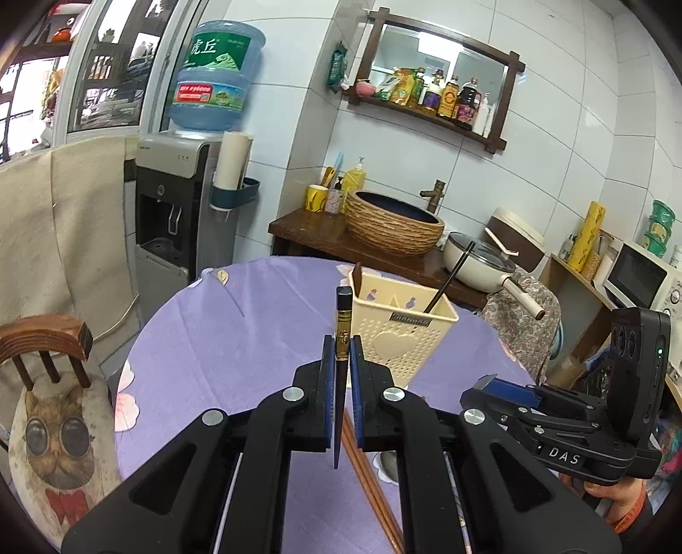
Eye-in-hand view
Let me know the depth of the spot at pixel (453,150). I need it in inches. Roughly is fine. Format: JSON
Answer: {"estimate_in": 40}
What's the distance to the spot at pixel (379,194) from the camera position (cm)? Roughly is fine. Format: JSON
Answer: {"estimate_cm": 110}
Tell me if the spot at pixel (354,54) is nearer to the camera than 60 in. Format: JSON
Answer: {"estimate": true}
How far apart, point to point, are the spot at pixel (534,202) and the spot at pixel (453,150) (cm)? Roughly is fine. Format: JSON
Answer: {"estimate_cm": 49}
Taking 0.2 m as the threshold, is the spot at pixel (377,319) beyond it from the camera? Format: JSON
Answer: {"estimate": true}
